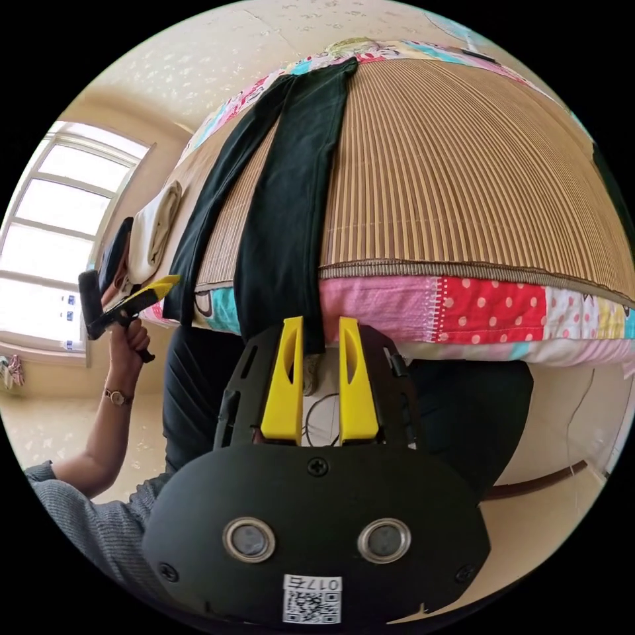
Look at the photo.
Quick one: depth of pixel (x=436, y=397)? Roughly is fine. Roughly 18 centimeters.
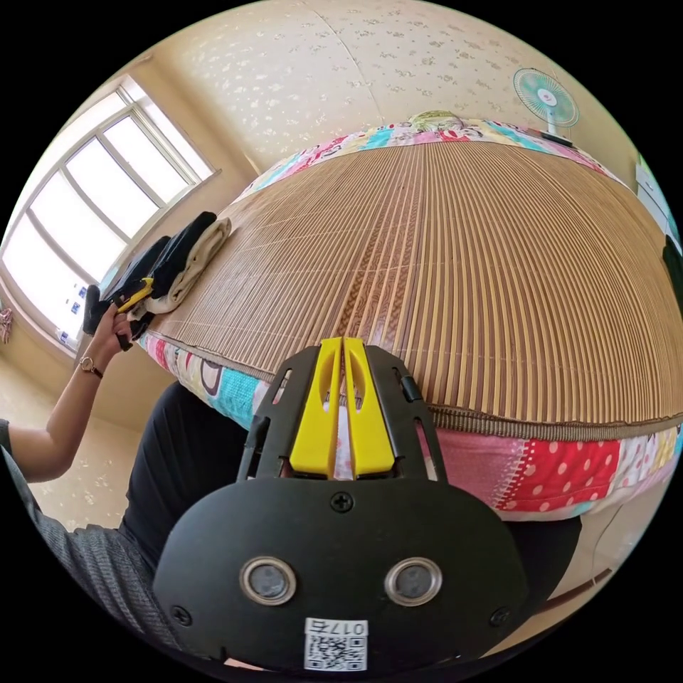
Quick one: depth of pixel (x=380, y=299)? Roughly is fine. Roughly 20 centimeters.
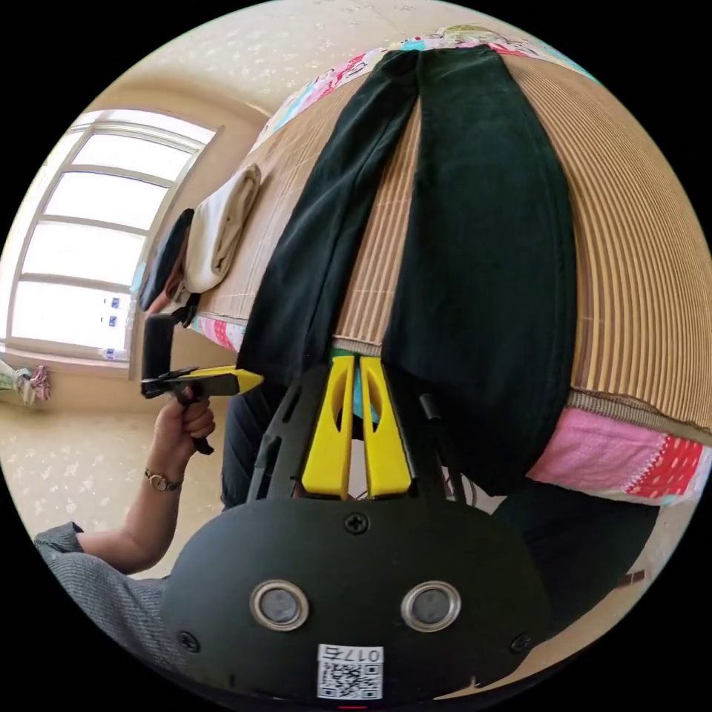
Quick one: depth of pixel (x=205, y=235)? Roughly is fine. Roughly 47 centimeters.
